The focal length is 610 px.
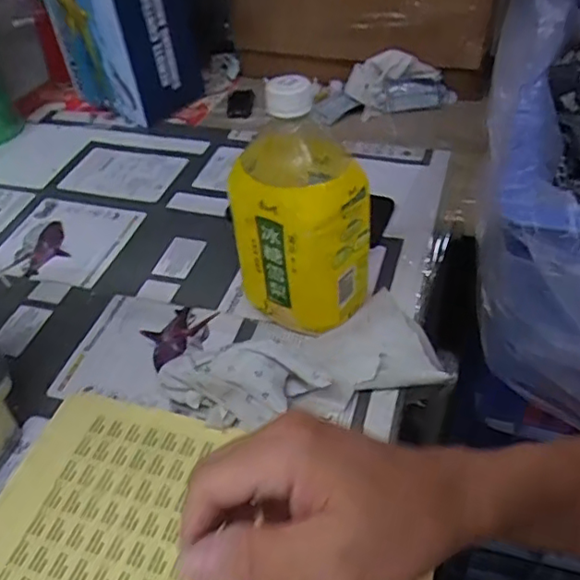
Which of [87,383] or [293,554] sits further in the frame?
[87,383]

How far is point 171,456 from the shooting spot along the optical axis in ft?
1.42

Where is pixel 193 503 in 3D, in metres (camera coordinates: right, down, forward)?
(-0.042, 0.093, 0.264)

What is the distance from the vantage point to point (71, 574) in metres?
0.38

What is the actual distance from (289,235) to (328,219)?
30mm

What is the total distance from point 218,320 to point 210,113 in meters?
0.38

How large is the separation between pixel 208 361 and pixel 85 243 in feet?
0.86

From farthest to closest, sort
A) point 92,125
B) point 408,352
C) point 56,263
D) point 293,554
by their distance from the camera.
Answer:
1. point 92,125
2. point 56,263
3. point 408,352
4. point 293,554

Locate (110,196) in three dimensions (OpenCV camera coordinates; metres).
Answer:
(-0.201, -0.105, 0.677)

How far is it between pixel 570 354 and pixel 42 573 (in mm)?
427

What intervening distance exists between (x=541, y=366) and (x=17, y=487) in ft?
1.42

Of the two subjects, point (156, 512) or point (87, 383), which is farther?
point (87, 383)

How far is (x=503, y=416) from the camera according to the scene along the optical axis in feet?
2.17

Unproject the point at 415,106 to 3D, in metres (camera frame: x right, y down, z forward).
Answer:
(0.163, -0.238, 0.788)

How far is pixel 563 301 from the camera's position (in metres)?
0.47

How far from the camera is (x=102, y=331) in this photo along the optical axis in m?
0.54

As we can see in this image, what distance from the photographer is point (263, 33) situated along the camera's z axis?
0.81 meters

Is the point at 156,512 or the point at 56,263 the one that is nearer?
the point at 156,512

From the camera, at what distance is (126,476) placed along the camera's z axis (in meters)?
0.43

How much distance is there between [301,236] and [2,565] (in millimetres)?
290

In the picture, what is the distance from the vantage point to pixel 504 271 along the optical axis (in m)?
0.51

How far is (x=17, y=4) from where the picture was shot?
2.664 feet

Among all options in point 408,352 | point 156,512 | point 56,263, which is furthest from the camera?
point 56,263
